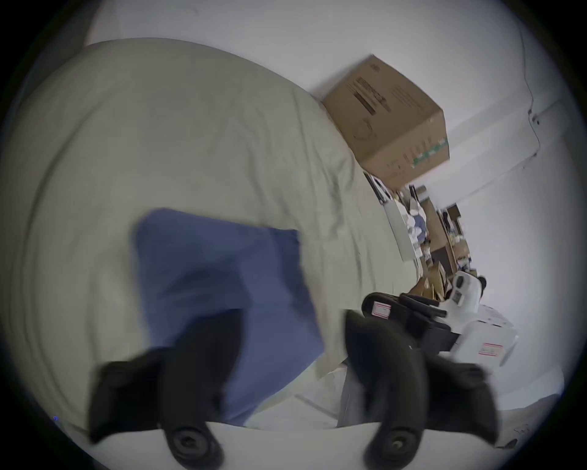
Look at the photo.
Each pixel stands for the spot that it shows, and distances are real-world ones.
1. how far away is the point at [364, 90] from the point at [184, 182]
The straight-line distance between the point at [184, 182] and the point at [364, 90] is 102.6 cm.
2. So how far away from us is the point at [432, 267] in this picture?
In camera coordinates, the point at [432, 267] has a depth of 135.2 cm.
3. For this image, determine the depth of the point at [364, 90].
The camera sees the point at [364, 90] at a depth of 68.2 cm.
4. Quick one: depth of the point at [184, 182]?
The point at [184, 182] has a depth from the camera of 19.4 cm.
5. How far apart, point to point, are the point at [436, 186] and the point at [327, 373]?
Taking depth into account, the point at [436, 186] and the point at [327, 373] are 307.4 cm apart.
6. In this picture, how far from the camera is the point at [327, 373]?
The camera depth at the point at [327, 373] is 21.8 cm.
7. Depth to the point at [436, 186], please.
The point at [436, 186] is at a depth of 209.1 cm.
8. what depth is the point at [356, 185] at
In this image, the depth of the point at [356, 185] is roughly 57.1 cm.
